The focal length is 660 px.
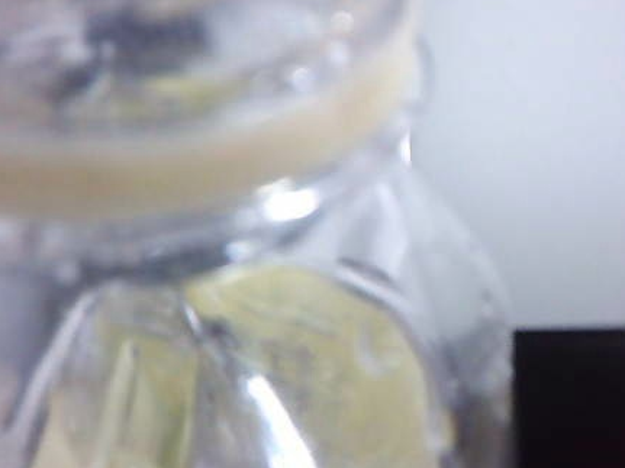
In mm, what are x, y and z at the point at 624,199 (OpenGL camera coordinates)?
(150, 17, -316)

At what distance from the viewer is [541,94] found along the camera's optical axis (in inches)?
13.34

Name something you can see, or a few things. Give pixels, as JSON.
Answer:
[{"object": "bottle", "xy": [219, 307]}]

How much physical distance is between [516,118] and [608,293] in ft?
0.325

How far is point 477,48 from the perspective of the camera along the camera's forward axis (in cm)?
35.4

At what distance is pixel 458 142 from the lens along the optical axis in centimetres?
34.6

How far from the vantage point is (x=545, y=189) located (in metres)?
0.328

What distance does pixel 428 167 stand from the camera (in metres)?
0.348

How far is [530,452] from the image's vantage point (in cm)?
20.7

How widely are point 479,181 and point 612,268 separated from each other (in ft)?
0.249

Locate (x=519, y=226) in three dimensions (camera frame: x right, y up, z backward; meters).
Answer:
(0.104, 0.004, -0.327)

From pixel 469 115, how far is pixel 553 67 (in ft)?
0.161

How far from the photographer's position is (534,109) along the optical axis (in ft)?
1.110

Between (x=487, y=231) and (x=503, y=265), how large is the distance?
19 mm

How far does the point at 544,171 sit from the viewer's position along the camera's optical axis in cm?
33.0
